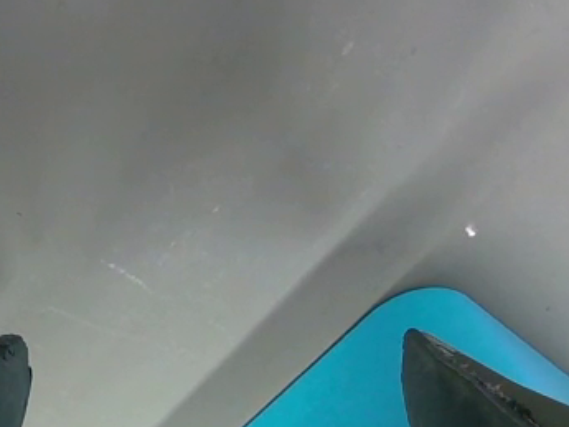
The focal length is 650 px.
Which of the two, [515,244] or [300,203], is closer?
[300,203]

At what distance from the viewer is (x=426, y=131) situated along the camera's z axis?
0.543 feet

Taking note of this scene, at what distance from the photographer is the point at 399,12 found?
14.8cm

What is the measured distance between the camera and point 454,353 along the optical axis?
0.129 metres

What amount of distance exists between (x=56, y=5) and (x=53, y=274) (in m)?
0.064

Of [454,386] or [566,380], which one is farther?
[566,380]

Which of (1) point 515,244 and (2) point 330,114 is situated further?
(1) point 515,244

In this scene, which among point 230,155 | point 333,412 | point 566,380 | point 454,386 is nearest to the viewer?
point 454,386

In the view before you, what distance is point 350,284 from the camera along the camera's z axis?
7.24 inches

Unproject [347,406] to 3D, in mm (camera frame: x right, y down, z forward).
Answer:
(17, 54, 178)

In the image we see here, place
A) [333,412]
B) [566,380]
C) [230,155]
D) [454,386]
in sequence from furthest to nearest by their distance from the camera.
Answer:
[566,380]
[333,412]
[230,155]
[454,386]

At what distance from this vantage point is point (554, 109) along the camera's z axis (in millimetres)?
174

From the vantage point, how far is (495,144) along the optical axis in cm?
17.4

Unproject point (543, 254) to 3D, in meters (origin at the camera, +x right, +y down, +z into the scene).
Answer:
(0.076, 0.013, 0.199)

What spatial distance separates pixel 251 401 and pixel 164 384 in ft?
0.097

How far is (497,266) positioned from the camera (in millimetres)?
196

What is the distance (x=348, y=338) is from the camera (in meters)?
0.192

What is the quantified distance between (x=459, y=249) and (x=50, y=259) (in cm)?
11.2

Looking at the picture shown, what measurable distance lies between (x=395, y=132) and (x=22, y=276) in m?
0.098

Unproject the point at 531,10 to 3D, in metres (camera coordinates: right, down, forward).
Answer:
(0.056, -0.046, 0.157)

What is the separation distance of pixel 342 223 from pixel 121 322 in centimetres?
6.4

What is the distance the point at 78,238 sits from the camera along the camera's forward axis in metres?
0.152

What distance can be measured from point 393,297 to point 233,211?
5.9 cm
